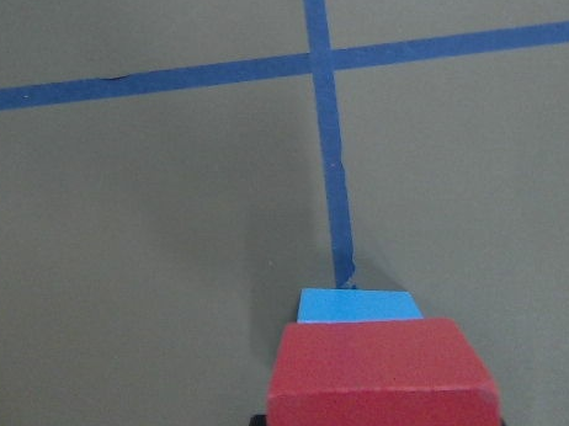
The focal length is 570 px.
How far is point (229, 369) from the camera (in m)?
0.263
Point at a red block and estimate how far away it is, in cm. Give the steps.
Pixel: (387, 372)
Edge pixels: (274, 373), (489, 373)
Size in the image = 489 - 274 = 215 px
True size ~ 5.2 cm
Distance from the camera = focal length * true size / size in the image = 570 * 5.2 / 215 = 13.8 cm
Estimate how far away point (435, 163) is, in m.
0.265
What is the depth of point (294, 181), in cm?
26.4
